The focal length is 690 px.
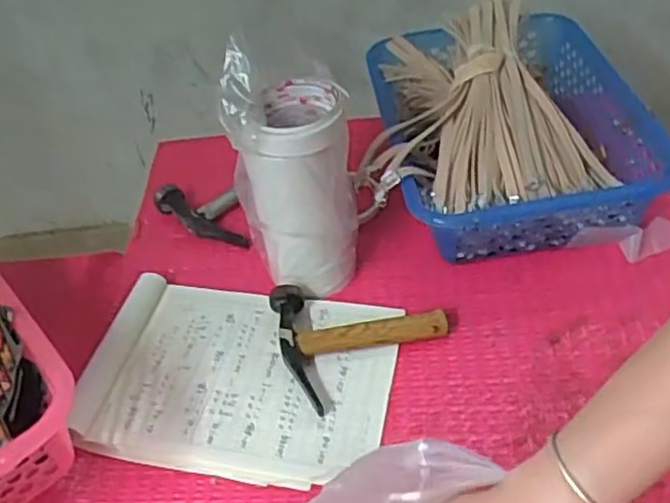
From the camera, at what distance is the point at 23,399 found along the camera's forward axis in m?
0.534

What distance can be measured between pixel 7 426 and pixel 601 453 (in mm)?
427

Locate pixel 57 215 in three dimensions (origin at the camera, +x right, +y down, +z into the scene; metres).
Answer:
(-0.743, -0.096, 1.840)

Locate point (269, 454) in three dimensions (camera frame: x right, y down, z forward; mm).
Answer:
(-55, 171, 581)

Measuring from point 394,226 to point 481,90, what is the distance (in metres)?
0.172

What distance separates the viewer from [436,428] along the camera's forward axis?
58.4 centimetres

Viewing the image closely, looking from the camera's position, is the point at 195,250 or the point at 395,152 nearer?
the point at 395,152

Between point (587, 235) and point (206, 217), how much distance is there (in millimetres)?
422

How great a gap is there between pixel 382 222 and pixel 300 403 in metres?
0.243

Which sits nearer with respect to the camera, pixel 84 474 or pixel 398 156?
pixel 84 474

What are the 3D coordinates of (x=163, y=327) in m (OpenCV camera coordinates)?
(-0.172, 0.077, 0.693)

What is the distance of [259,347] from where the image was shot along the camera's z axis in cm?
67.1

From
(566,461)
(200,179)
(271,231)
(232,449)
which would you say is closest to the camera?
(566,461)

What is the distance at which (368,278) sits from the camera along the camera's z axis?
71.9cm

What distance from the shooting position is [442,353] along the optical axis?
644 millimetres

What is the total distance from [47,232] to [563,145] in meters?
1.571

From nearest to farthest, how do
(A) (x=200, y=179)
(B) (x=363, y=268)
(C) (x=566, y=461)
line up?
1. (C) (x=566, y=461)
2. (B) (x=363, y=268)
3. (A) (x=200, y=179)

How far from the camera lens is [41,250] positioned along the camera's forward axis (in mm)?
1975

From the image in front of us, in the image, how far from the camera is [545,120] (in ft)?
2.406

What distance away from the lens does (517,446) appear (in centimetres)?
56.7

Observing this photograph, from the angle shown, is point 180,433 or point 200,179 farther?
point 200,179

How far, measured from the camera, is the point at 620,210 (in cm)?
66.9

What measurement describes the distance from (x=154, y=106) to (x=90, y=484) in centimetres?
122.1
